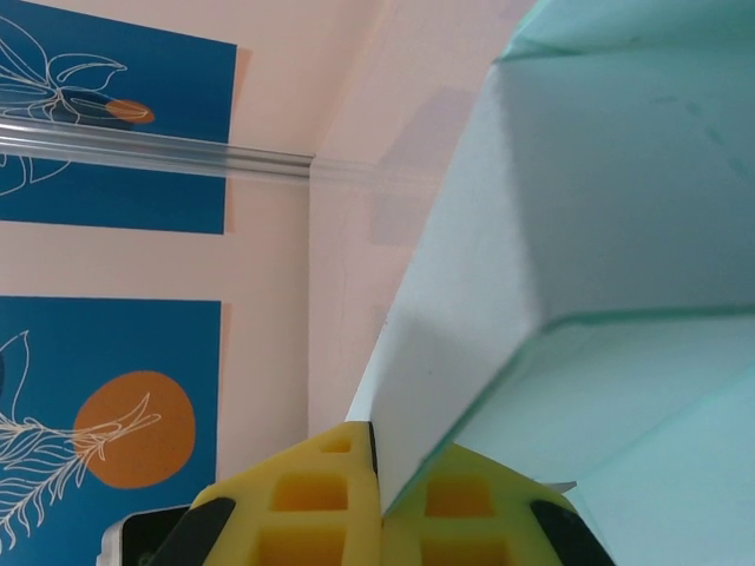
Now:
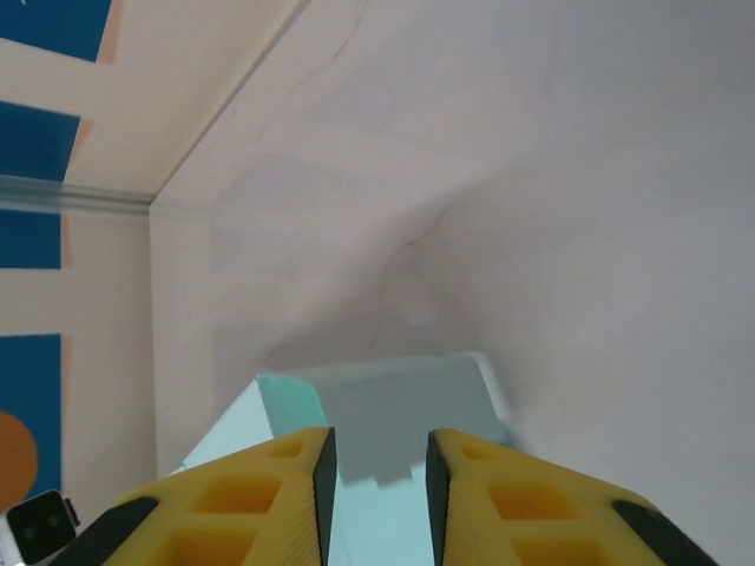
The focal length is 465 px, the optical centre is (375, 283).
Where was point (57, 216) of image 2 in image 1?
[222, 180]
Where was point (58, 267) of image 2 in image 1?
[221, 232]
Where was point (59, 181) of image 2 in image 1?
[224, 142]
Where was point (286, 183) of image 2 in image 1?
[489, 33]
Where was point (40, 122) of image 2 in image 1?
[199, 57]
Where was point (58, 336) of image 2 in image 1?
[218, 304]
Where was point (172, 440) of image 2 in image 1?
[324, 426]
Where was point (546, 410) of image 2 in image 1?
out of view
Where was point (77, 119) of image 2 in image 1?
[233, 49]
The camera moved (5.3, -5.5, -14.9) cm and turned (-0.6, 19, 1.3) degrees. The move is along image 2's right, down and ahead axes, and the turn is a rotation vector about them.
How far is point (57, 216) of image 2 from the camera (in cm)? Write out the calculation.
Same point in image 1: (222, 180)
Lens distortion: small
Without the rotation = (222, 180) rotated by (0.6, -19, -1.3) degrees = (18, 160)
Disparity in y = 160 - 216 = -56 px
Pixels from centre = 160 - 283 = -123 px
Depth = (focal length × move down - pixels from centre × move ahead) / disparity = (465 × (-5.5) - (-123) × (-14.9)) / (-56) = (-2557.5 - 1832.7) / (-56) = -4390.2 / (-56) = 78.4 cm
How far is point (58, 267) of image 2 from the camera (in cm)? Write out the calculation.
Same point in image 1: (221, 232)
Lens distortion: small
Without the rotation = (221, 232) rotated by (0.6, -19, -1.3) degrees = (19, 223)
Disparity in y = 223 - 267 = -44 px
Pixels from centre = 223 - 283 = -60 px
Depth = (focal length × move down - pixels from centre × move ahead) / disparity = (465 × (-5.5) - (-60) × (-14.9)) / (-44) = (-2557.5 - 894) / (-44) = -3451.5 / (-44) = 78.4 cm
